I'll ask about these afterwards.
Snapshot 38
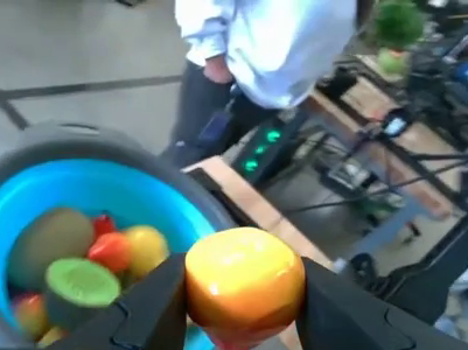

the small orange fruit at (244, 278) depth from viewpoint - 86mm
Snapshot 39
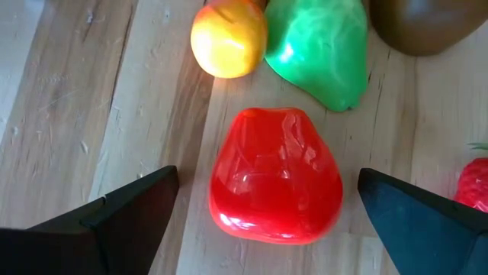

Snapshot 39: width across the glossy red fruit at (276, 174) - 50mm
